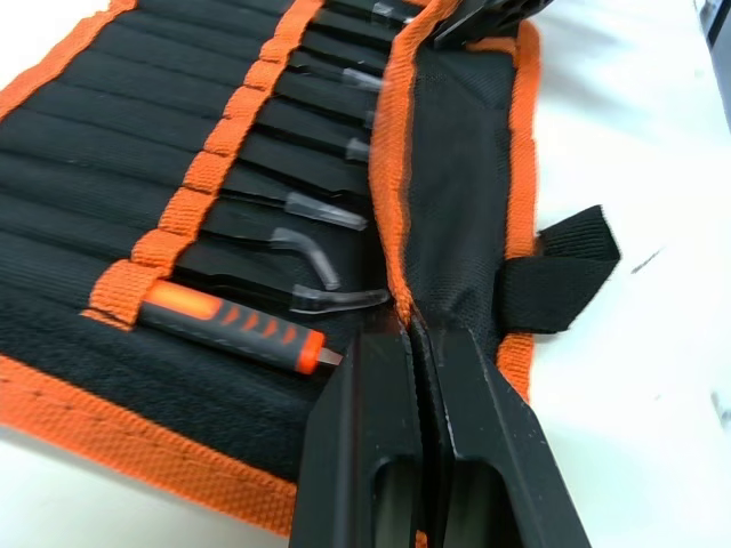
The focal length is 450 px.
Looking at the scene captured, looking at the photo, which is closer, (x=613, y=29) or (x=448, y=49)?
(x=448, y=49)

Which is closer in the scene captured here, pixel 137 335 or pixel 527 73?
pixel 137 335

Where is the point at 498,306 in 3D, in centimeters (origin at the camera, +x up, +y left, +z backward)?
(-0.9, -3.4, -11.6)

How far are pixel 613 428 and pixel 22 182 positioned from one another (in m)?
0.164

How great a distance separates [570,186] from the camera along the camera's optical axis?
0.156 meters

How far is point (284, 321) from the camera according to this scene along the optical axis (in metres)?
0.102

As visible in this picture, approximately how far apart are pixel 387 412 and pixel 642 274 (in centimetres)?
11.5

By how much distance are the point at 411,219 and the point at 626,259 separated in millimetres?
73

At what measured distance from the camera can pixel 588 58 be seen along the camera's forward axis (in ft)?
0.670

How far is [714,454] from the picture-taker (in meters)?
0.109

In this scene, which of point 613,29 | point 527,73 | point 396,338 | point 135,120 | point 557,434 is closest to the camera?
point 396,338

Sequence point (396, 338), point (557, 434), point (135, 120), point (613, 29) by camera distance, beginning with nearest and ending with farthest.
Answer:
point (396, 338) < point (557, 434) < point (135, 120) < point (613, 29)

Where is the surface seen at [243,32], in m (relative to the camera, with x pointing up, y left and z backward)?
(0.091, 0.046, -0.168)

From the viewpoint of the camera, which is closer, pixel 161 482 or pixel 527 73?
pixel 161 482

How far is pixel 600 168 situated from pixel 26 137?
0.616 ft

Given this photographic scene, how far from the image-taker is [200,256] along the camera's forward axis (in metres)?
0.111

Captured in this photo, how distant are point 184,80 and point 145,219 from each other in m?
0.062

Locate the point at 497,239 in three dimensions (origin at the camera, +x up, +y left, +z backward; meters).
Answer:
(0.009, -0.037, -0.126)

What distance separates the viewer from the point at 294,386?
0.096m

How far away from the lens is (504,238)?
0.416 feet

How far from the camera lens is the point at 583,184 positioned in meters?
0.158

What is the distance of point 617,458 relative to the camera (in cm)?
10.6
